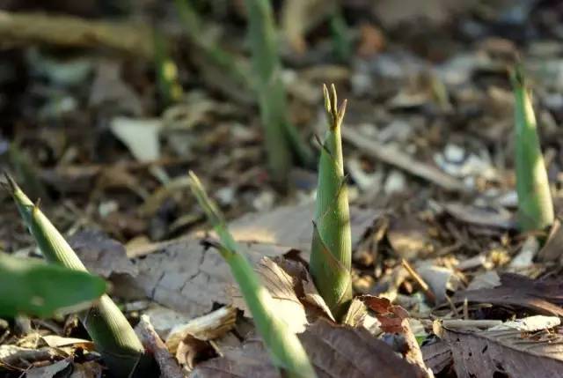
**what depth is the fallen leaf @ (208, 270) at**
49.0 centimeters.

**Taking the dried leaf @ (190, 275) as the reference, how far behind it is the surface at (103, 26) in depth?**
21.3 centimeters.

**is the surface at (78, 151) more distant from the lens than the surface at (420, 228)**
Yes.

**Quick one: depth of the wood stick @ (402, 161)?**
62.7 centimeters.

